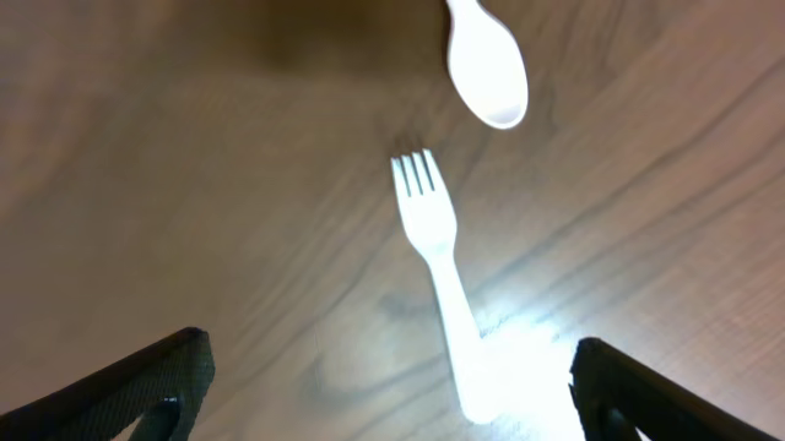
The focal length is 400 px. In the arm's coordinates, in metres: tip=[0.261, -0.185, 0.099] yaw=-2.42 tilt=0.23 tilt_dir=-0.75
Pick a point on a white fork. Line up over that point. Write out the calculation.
White fork: at (421, 190)
Where the gripper would land: (395, 244)
Gap right in the image ~ 0.013 m
Gap up in the image ~ 0.028 m
Image right, in the arm's axes = (cos(yaw), sin(yaw)) = (cos(-2.42), sin(-2.42)) = (-0.751, -0.661)
Image up, in the arm's axes = (-sin(yaw), cos(yaw)) = (0.661, -0.751)
Move = gap right * image right + gap up * image up = 0.013 * (-0.751, -0.661) + 0.028 * (0.661, -0.751) = (0.009, -0.030) m
Target = tip + move = (0.261, -0.185) + (0.009, -0.030) = (0.270, -0.215) m
Distance to move = sqrt(0.009**2 + (-0.030)**2) = 0.031 m
Lined up to begin with (within 0.02 m)? 0.031 >= 0.02, so no
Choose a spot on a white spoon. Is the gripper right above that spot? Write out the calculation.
White spoon: at (483, 56)
Where the gripper would land: (395, 244)
Gap right in the image ~ 0.040 m
Gap up in the image ~ 0.091 m
Image right, in the arm's axes = (cos(yaw), sin(yaw)) = (cos(-2.42), sin(-2.42)) = (-0.751, -0.661)
Image up, in the arm's axes = (-sin(yaw), cos(yaw)) = (0.661, -0.751)
Move = gap right * image right + gap up * image up = 0.040 * (-0.751, -0.661) + 0.091 * (0.661, -0.751) = (0.030, -0.095) m
Target = tip + move = (0.261, -0.185) + (0.030, -0.095) = (0.291, -0.280) m
Distance to move = sqrt(0.030**2 + (-0.095)**2) = 0.100 m
Lined up (within 0.02 m)? 0.100 >= 0.02, so no
